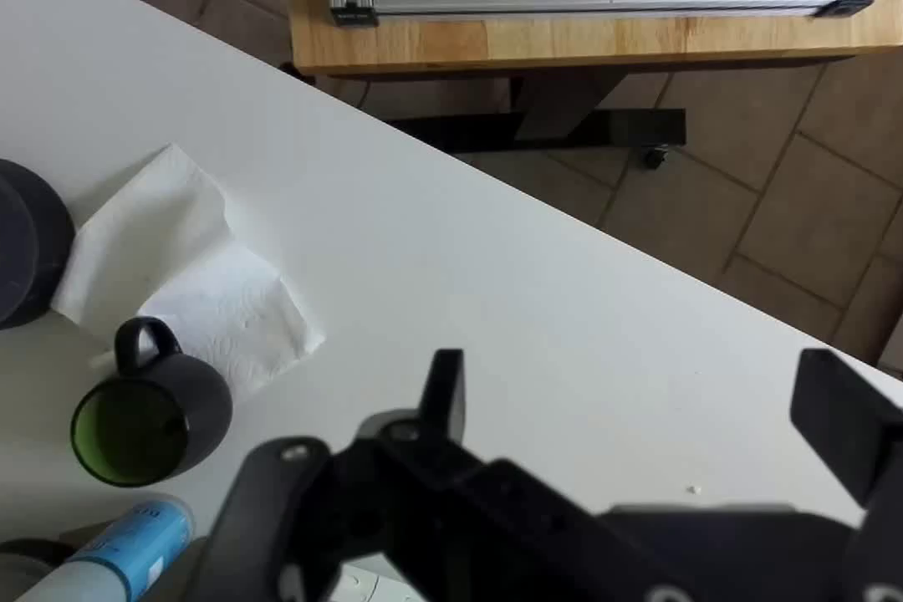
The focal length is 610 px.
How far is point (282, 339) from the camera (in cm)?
58.9
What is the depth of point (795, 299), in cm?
147.2
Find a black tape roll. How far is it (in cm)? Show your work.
Location: (31, 242)
Edge pixels: (23, 166), (23, 323)
Span in the image = 323 - 166 = 157 px
Real span ≈ 13.9 cm
Depth = focal length · real span / span in the image = 610 · 13.9 / 157 = 54.0 cm
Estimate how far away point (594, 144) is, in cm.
131.5
